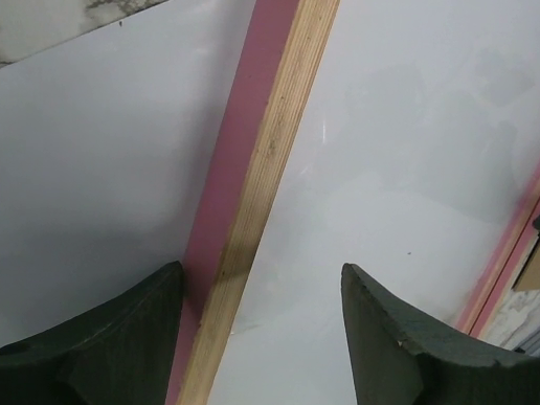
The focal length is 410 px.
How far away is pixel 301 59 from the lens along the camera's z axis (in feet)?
0.410

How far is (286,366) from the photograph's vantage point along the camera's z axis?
0.225 metres

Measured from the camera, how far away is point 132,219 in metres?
0.134

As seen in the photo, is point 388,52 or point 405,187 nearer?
point 388,52

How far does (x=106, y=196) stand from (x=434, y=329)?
0.321 feet

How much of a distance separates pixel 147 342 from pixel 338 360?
7.30 inches

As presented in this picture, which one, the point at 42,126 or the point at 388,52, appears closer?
the point at 42,126

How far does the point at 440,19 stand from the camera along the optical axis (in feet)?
0.619

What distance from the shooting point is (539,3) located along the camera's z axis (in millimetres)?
239

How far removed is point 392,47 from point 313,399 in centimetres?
21.3

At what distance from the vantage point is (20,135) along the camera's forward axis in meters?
0.106

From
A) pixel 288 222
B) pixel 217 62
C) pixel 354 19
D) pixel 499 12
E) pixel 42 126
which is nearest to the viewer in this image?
pixel 42 126

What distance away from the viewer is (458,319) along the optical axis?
1.234 ft

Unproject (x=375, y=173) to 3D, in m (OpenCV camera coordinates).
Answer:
(0.053, -0.015, 0.204)

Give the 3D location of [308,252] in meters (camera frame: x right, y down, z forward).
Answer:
(0.018, 0.024, 0.197)

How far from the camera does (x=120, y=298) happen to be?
106 mm

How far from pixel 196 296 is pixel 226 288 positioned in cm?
1.1

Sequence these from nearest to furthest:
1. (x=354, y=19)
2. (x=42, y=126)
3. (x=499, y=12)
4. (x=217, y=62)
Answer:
(x=42, y=126) < (x=217, y=62) < (x=354, y=19) < (x=499, y=12)

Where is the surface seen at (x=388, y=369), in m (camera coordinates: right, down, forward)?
(0.025, 0.035, 0.083)

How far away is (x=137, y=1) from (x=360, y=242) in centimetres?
15.8

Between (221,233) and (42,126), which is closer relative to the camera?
(42,126)

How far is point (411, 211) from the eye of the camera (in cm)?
24.1
